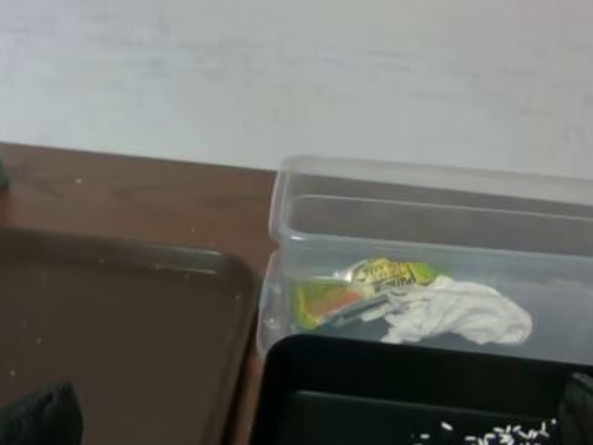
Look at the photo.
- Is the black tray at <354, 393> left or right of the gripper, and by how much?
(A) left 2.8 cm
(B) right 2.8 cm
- B
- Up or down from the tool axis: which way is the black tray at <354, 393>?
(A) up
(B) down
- B
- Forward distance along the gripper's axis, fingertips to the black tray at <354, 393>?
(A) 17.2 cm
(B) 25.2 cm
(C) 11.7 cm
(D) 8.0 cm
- A
